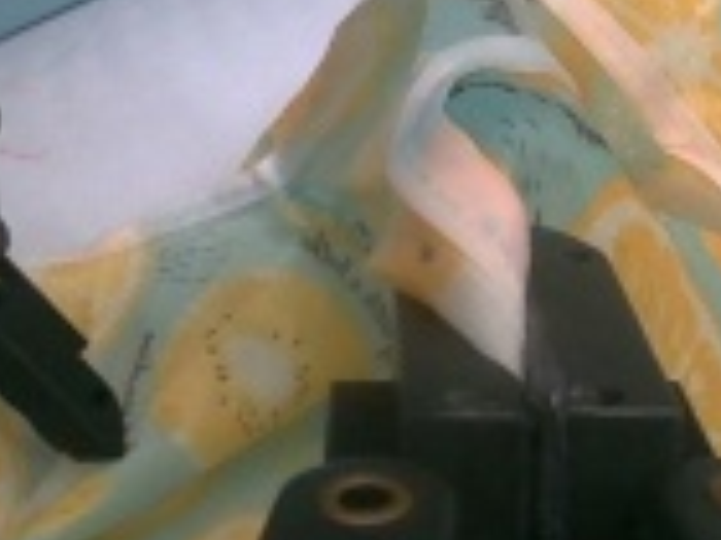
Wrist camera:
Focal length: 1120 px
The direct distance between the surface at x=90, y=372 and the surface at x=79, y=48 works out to 0.139 meters.
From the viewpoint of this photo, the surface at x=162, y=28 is 0.327 meters away.
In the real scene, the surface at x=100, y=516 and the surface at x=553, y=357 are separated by 0.155 meters, point to point.
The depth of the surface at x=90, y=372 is 0.217 meters.
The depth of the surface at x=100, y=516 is 0.221 meters.
